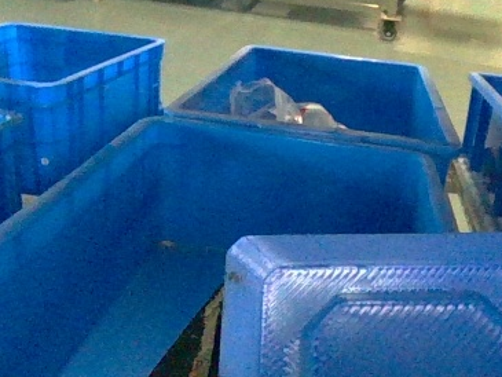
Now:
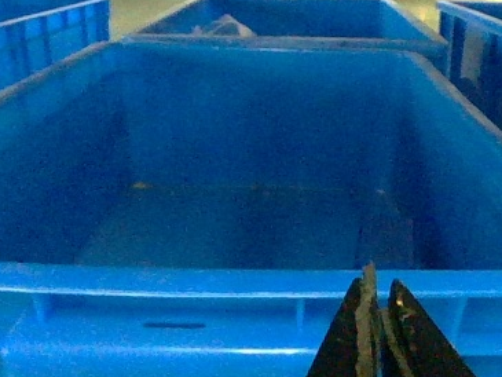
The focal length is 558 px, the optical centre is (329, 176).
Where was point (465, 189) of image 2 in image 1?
hidden
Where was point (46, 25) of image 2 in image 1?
[102, 75]
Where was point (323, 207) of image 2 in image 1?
hidden
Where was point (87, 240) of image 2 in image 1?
[113, 299]
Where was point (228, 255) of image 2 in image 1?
hidden
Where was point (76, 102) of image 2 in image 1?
[117, 182]
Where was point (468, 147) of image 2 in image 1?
hidden
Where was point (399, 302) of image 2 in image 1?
on the gripper
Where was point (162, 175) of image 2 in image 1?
[188, 236]
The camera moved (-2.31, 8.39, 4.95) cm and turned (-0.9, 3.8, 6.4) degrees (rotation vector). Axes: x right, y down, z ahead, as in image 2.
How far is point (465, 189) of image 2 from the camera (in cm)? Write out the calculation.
In image 1: hidden, so can't triangulate
Depth ≈ 34.9 cm
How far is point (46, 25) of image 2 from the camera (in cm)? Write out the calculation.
In image 1: (102, 75)
Lens distortion: small
With the camera's turn undone = (102, 75) rotated by (0.9, -3.8, -6.4) degrees = (46, 92)
Disparity in y = 92 − 25 = 67 px
Pixels from centre = 92 − 176 = -84 px
Depth = (focal length × move down − pixels from centre × move ahead) ÷ disparity = (558 × 8.39 − (-84) × 4.95) ÷ 67 = (4681.62 − (-415.8)) ÷ 67 = 5097.42 ÷ 67 = 76.1 cm
